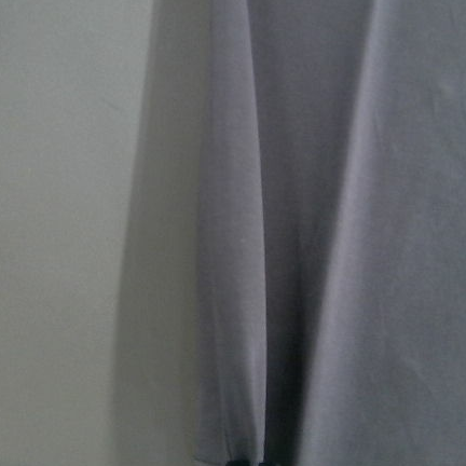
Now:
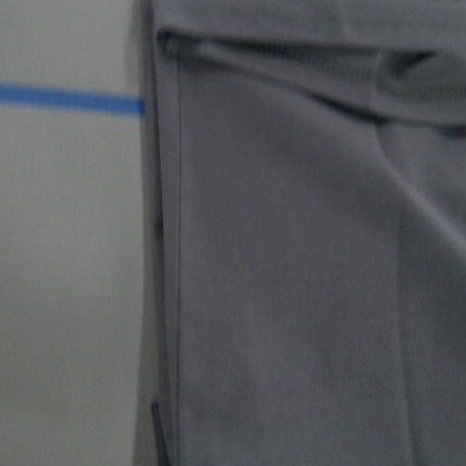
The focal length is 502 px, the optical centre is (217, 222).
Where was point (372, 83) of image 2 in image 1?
out of view
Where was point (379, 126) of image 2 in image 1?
out of view
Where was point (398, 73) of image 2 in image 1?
out of view
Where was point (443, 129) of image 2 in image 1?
out of view
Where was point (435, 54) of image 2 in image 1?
out of view
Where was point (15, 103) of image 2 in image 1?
out of view
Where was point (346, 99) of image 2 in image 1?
out of view
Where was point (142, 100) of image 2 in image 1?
out of view
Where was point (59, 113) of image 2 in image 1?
out of view
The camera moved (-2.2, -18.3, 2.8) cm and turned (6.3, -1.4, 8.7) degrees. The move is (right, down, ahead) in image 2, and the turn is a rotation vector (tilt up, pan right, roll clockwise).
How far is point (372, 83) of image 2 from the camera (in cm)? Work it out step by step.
In image 1: out of view, so can't triangulate
Estimated depth ≈ 25.9 cm
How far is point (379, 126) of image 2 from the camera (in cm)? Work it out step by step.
In image 1: out of view, so can't triangulate
Estimated depth ≈ 25.3 cm
